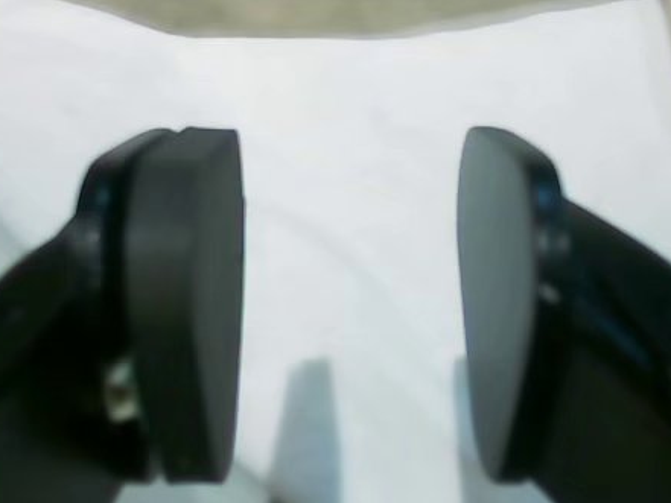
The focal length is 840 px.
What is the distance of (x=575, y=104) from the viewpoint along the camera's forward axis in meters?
0.223

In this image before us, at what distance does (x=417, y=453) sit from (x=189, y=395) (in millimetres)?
130

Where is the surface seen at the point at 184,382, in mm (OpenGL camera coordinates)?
(-16, -14, -89)

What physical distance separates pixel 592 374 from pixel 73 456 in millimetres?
52

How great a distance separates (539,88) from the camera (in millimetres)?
225

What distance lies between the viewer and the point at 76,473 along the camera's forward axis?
0.286ft

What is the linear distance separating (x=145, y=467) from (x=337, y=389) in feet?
0.404

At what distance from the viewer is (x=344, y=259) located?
0.732ft

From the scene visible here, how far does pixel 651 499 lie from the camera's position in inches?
2.85

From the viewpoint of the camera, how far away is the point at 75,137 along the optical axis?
0.783ft

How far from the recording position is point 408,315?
0.715ft

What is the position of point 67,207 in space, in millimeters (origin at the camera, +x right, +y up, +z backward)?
(-73, 12, -235)

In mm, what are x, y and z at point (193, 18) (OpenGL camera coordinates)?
(-40, 67, -242)

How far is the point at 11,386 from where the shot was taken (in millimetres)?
73

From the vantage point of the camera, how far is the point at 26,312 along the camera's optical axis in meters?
0.082
